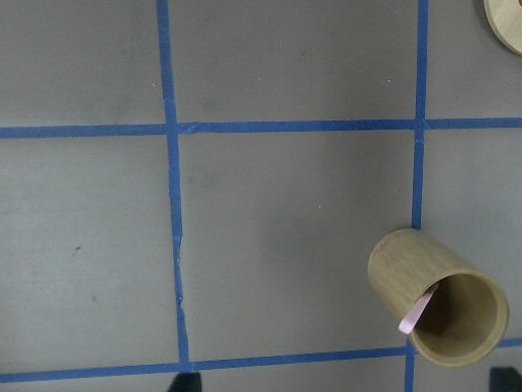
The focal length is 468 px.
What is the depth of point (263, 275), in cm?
46.9
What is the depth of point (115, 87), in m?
0.418
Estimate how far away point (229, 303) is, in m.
0.471
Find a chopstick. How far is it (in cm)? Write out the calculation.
Position in the image: (418, 310)
Endpoints: (403, 331), (432, 285)
Apparent size = sqrt((432 - 403)^2 + (331 - 285)^2) = 54 px
Actual size ≈ 4.3 cm
Distance = focal length * actual size / apparent size = 468 * 4.3 / 54 = 37.3 cm
